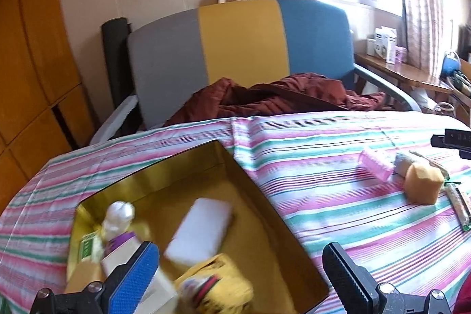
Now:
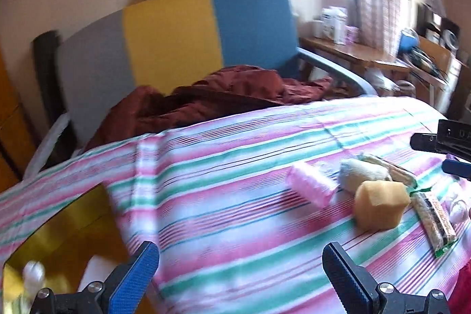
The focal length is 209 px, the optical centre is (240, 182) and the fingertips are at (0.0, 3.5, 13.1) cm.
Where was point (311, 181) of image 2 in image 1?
[377, 160]
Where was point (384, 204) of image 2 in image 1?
[427, 178]
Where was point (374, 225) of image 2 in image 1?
[419, 199]
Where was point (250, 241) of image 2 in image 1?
[336, 196]
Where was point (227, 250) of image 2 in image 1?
[319, 200]
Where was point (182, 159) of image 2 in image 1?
[276, 137]
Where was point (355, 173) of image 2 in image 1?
[406, 159]
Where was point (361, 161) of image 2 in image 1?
[410, 153]
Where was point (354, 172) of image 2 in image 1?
[406, 159]
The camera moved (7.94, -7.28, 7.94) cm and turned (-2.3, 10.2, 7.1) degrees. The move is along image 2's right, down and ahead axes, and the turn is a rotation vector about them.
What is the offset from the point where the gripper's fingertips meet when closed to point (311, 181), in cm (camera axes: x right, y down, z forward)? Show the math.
In image 1: (377, 160)
Lens distortion: too large to triangulate
Depth by eye ≈ 24.9 cm
Right of the camera ≈ 8.9 cm
Down from the camera ≈ -0.2 cm
Offset = (right, down, depth) − fingertips = (8.9, -0.2, 24.9) − (0.0, 3.5, 13.1) = (8.9, -3.7, 11.8) cm
If I closed now, would that point be between the fingertips? no
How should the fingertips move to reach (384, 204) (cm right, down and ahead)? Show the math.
In image 1: (427, 178)
Lens distortion: too large to triangulate
Depth by eye ≈ 19.0 cm
Right of the camera ≈ 16.0 cm
Down from the camera ≈ 2.4 cm
Offset = (right, down, depth) − fingertips = (16.0, 2.4, 19.0) − (0.0, 3.5, 13.1) = (16.0, -1.1, 5.9) cm
If I closed now, would that point be between the fingertips? no
